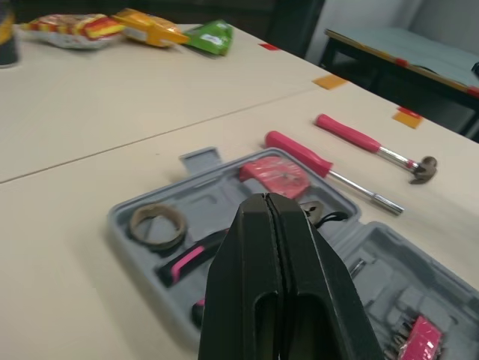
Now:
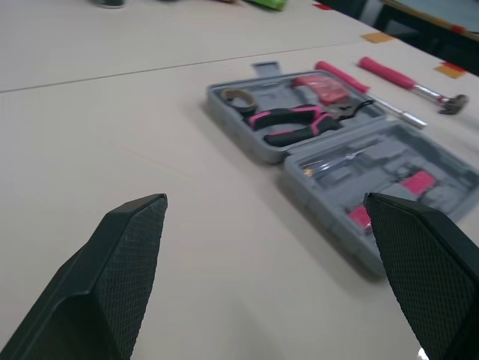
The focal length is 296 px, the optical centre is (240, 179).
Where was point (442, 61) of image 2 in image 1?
[398, 107]
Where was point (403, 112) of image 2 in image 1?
[375, 194]
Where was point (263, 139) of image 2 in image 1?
[191, 314]
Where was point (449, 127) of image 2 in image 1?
[426, 206]
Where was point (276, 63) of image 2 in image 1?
[214, 150]
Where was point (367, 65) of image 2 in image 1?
[325, 125]
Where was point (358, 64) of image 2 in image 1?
[315, 123]
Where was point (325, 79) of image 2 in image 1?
[280, 164]
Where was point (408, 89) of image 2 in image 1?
[373, 152]
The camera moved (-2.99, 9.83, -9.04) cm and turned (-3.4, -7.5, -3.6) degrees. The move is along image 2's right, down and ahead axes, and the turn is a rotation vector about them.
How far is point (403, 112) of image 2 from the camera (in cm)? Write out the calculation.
Same point in image 1: (375, 194)
Lens distortion: small
Without the rotation = (375, 194) rotated by (3.4, 7.5, 3.6) degrees = (424, 187)
Shift in y = 187 - 112 = 75 px
Pixels from centre = 187 - 179 = 8 px
Depth = (focal length * move down - pixels from centre * move ahead) / shift = (296 * 9.83 - 8 * (-9.04)) / 75 = (2909.68 - (-72.32)) / 75 = 2982 / 75 = 39.8 cm
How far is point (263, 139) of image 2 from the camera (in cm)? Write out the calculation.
Same point in image 1: (191, 314)
Lens distortion: small
Without the rotation = (191, 314) rotated by (3.4, 7.5, 3.6) degrees = (223, 290)
Shift in y = 290 - 139 = 151 px
Pixels from centre = 290 - 179 = 111 px
Depth = (focal length * move down - pixels from centre * move ahead) / shift = (296 * 9.83 - 111 * (-9.04)) / 151 = (2909.68 - (-1003.44)) / 151 = 3913.12 / 151 = 25.9 cm
